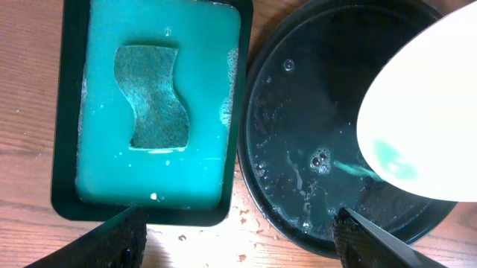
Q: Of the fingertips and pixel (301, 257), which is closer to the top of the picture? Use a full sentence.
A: The fingertips are closer to the top edge than pixel (301, 257).
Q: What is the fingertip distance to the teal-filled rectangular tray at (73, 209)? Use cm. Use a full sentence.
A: The teal-filled rectangular tray is located 25.7cm from the end effector's fingertips.
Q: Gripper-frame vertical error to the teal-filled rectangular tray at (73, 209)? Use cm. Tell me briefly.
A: You'd move 12.0cm down.
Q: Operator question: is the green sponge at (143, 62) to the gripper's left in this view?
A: yes
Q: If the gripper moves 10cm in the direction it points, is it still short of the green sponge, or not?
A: yes
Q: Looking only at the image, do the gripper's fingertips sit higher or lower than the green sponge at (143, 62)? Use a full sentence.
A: The gripper's fingertips are lower in the image.
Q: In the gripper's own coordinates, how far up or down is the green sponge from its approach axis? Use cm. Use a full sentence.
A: Aligning the fingers with the green sponge, as seen in the wrist camera, takes a vertical move of 2.6cm up.
